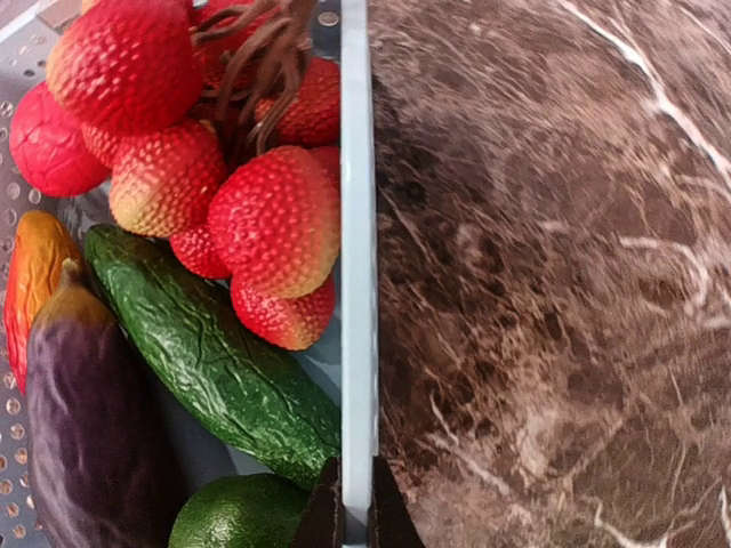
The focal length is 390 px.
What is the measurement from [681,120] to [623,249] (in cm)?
8.1

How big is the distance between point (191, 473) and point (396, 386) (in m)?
0.09

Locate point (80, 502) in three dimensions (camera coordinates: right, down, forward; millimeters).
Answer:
(-91, 76, 92)

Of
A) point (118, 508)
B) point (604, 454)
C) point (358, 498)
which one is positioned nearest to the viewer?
point (358, 498)

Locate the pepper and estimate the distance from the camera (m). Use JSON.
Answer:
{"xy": [32, 274], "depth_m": 0.129}

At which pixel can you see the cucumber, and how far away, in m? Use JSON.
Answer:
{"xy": [217, 354], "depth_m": 0.121}

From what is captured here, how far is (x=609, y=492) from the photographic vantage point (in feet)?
0.45

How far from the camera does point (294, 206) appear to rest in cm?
9.1

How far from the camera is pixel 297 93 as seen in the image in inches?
3.99

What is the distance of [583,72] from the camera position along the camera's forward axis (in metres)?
0.15

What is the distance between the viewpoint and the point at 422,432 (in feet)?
0.50

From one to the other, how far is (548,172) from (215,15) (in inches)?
5.46

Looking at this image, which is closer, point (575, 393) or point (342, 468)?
point (342, 468)

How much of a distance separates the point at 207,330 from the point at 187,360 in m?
0.01

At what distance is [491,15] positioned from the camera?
15.5 centimetres

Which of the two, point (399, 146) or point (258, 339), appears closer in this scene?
point (258, 339)

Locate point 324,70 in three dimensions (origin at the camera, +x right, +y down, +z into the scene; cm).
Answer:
(-0.9, -6.0, 10.3)

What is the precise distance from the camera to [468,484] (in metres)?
0.15

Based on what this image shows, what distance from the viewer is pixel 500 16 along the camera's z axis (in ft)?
0.51
